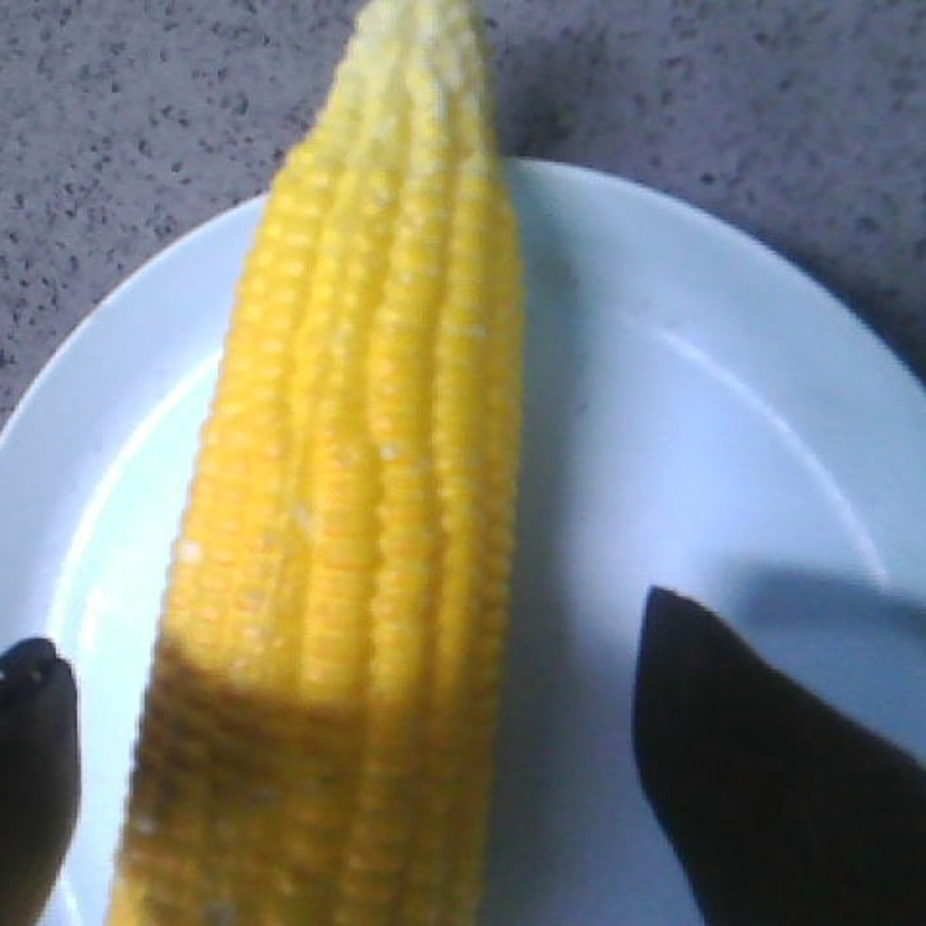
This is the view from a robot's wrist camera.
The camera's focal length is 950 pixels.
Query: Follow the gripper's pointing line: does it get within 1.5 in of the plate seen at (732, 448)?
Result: no
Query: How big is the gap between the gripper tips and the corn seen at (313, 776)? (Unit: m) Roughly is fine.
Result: 0.01 m
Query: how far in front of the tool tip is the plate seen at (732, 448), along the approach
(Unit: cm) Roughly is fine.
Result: 3 cm
